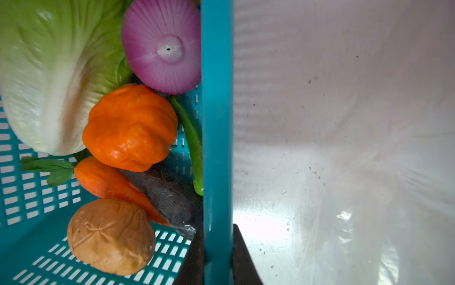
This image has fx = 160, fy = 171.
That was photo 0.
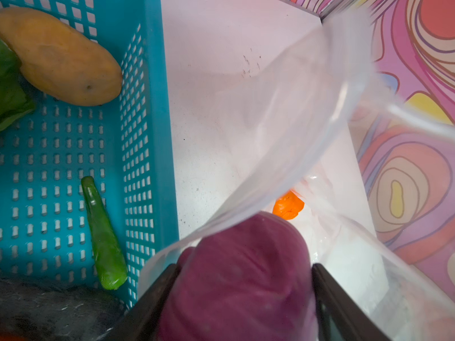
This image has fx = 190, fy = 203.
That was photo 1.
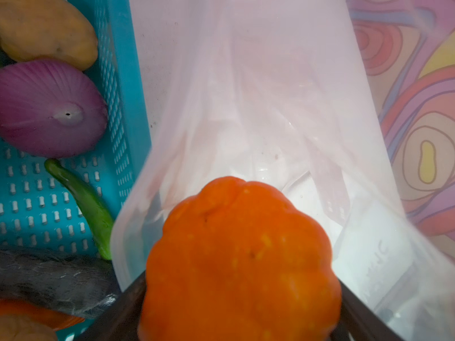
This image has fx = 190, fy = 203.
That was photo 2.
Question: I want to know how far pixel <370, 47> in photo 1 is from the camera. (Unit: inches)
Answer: 18.3 inches

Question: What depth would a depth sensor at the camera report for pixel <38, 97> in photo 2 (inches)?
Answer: 5.6 inches

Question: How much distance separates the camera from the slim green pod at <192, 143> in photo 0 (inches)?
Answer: 6.4 inches

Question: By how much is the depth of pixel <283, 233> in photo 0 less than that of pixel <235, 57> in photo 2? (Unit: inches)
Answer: 4.8 inches

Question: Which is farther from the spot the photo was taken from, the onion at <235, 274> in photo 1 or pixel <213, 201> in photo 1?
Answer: pixel <213, 201> in photo 1

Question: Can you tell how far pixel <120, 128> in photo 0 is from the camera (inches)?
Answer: 5.1 inches

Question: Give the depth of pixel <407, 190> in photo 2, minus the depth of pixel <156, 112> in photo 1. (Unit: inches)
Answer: 12.2 inches

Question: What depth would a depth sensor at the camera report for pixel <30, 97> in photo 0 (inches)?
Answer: 5.1 inches

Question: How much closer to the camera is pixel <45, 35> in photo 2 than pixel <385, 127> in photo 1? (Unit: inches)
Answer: 12.2 inches

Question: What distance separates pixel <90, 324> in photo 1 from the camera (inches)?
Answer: 6.5 inches

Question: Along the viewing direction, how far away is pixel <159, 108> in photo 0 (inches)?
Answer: 5.5 inches

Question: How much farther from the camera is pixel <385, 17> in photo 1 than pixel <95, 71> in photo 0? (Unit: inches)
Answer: 11.5 inches

